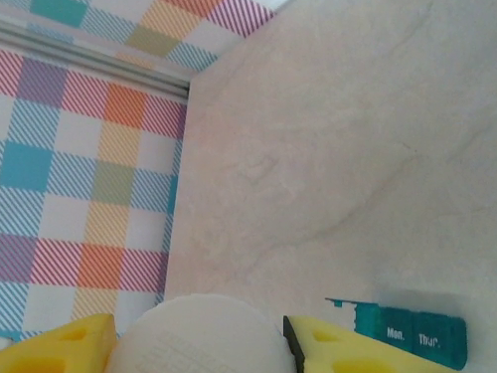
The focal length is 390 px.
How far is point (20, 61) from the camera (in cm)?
76.9
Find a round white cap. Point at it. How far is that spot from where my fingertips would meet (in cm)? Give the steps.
Where the fingertips would meet: at (199, 336), depth ≈ 9.3 cm
Round white cap: at (198, 367), depth ≈ 8.1 cm
Forward = object depth - fingertip depth = 8.1 - 9.3 = -1.2 cm
Right of the fingertips ≈ 0.0 cm
Down from the fingertips ≈ 0.2 cm
Straight-line distance = √(forward² + right² + down²) = √((-1.2)² + 0.0² + 0.2²) = 1.2 cm
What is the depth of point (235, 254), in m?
0.586
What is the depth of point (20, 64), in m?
0.768
